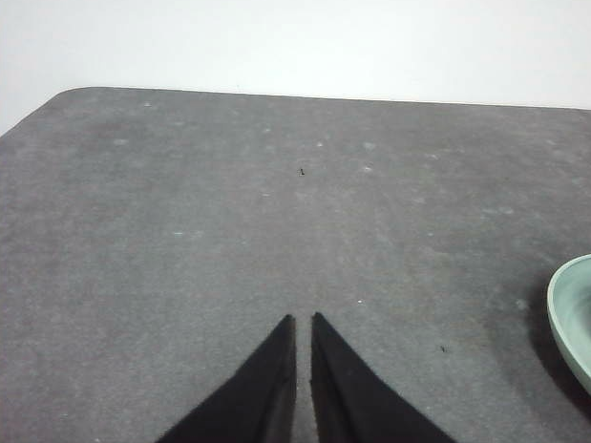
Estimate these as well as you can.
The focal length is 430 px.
[request] Which is closest to the camera between point (101, 117) and point (246, 210)?
A) point (101, 117)
B) point (246, 210)
[reply] B)
[request] Does point (448, 106) lie farther from the camera than point (193, 284)?
A) No
B) Yes
[reply] B)
[request] Estimate, in the real 3D scene, the distance from point (448, 106) to point (34, 399).
A) 1.177m
B) 0.397m
C) 0.684m
[reply] C)
[request] Find the distance between point (37, 366) and point (227, 422).
A) 0.224m
B) 0.137m
[reply] A)
[request] Give the depth of point (37, 366) relative to the camera.
A) 0.111m
B) 0.247m
C) 0.165m
[reply] B)
